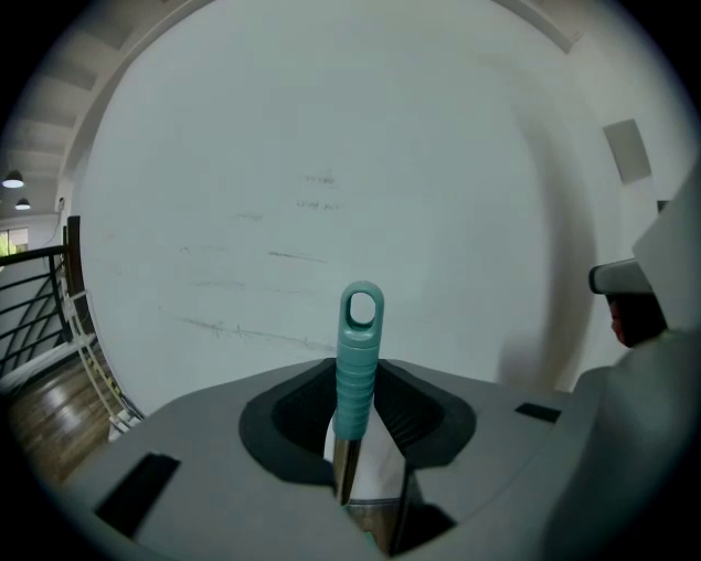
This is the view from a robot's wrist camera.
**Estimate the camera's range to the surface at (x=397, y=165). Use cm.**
~16.0 cm

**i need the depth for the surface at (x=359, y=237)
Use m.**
~0.178 m

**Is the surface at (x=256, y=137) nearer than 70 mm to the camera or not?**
no

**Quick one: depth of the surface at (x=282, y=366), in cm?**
~21.1 cm

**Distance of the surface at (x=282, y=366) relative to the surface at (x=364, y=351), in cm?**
~18.5 cm

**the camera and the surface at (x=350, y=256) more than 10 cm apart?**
yes

